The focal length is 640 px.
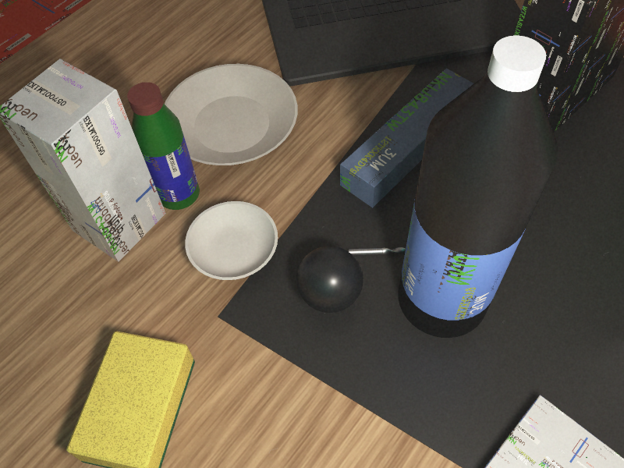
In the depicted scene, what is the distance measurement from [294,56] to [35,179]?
343 mm

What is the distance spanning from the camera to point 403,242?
66.6 cm

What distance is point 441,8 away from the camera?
2.767 feet

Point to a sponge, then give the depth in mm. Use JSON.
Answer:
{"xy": [132, 403], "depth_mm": 544}

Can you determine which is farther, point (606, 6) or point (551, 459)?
point (606, 6)

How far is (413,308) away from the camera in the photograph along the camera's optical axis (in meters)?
0.593

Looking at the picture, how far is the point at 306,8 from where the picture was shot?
0.850 metres

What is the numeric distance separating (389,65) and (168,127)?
0.319 metres

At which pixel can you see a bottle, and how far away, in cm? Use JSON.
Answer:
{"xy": [476, 192], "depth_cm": 41.4}

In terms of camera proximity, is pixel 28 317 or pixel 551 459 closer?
pixel 551 459

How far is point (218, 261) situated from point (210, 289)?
0.031 meters

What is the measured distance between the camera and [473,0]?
0.850m

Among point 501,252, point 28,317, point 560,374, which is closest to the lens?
point 501,252

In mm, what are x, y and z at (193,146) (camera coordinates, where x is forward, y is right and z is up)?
(734, -136, 101)

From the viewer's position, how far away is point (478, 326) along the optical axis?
0.613m

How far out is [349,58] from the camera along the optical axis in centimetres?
79.8

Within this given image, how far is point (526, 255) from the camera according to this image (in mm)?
653

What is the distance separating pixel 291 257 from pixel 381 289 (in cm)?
9.8

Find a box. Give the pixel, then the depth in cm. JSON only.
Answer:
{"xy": [398, 142], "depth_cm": 68.9}

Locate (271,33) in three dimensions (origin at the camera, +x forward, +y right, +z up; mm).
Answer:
(838, -54, 263)
